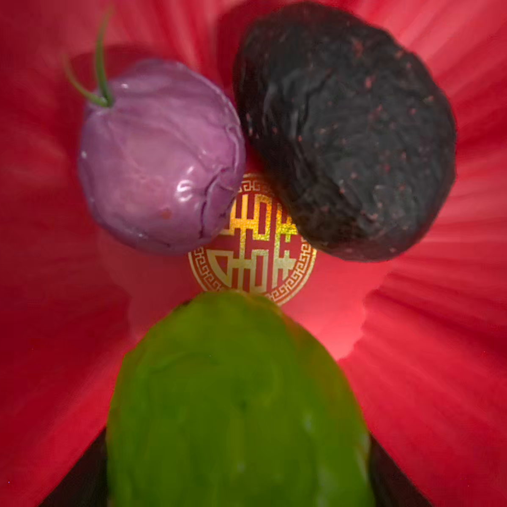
**Question:** Would shoving the small purple round fruit near (x=161, y=155) leftward bring it closer to the middle of the picture?
**Answer:** No.

**Question:** Suppose the small purple round fruit near (x=161, y=155) and a cup placed at the exact middle of the image trade positions. Which way does the small purple round fruit near (x=161, y=155) travel, right or left?
**Answer:** Right.

**Question:** Counting pixel rows from the top of the image, which of the bright green bumpy ball or the small purple round fruit near (x=161, y=155) has the lower row index?
**Answer:** The small purple round fruit.

